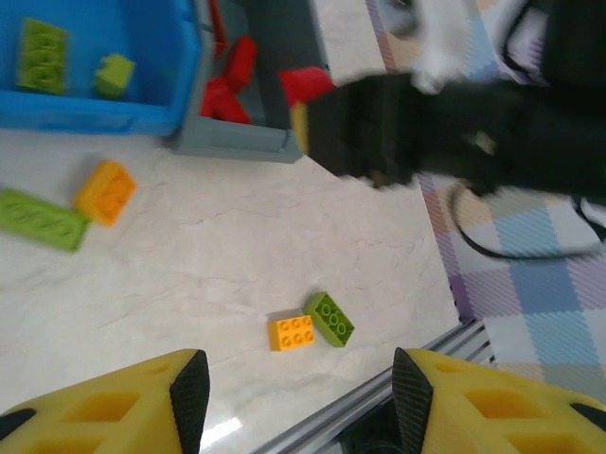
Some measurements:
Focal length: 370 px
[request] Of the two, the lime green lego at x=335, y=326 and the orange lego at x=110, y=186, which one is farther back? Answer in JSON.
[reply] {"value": "lime green lego"}
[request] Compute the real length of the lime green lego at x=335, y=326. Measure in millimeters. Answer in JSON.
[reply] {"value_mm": 70}
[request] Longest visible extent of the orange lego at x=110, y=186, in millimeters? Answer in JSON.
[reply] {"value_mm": 52}
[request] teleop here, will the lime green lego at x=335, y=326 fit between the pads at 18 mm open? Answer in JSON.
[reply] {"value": false}
